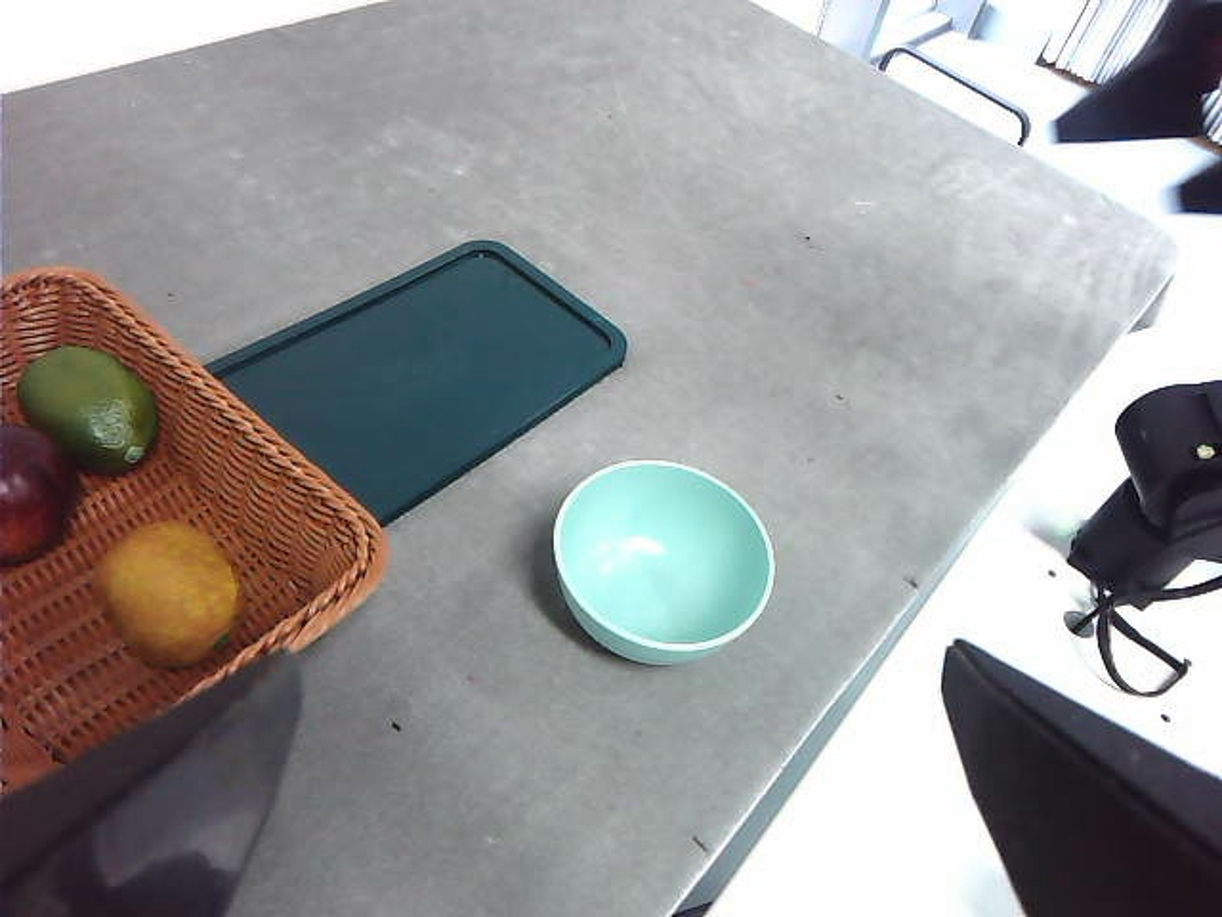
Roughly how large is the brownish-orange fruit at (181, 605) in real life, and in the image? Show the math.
Real span ~ 6.6 cm
Edge pixels: (128, 537), (215, 648)
Apparent span = sqrt((215 - 128)**2 + (648 - 537)**2) = 141 px
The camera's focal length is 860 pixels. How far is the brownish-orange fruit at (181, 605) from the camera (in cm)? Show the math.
Distance from the camera = focal length * real span / apparent span = 860 * 6.6 / 141 = 40.3 cm
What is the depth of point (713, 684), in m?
0.476
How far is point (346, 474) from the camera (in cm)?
51.7
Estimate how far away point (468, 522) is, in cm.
51.5
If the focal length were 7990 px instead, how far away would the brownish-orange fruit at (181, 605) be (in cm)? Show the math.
Distance from the camera = focal length * real span / apparent span = 7990 * 6.6 / 141 = 374.0 cm
